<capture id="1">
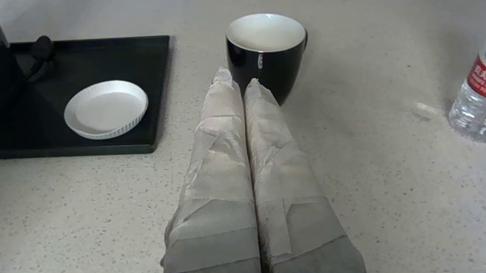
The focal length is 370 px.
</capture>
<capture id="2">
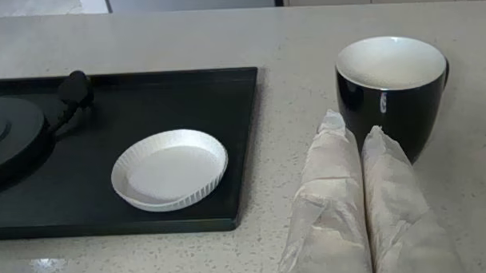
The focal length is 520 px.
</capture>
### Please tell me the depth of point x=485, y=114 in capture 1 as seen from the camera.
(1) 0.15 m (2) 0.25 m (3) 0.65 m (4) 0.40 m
4

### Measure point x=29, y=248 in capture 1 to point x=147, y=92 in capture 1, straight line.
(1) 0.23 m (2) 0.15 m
1

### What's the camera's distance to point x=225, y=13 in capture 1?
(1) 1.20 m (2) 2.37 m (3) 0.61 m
3

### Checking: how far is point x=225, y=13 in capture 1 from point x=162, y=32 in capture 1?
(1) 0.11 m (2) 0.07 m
1

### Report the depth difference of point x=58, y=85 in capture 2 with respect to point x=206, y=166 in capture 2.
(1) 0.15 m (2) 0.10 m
1

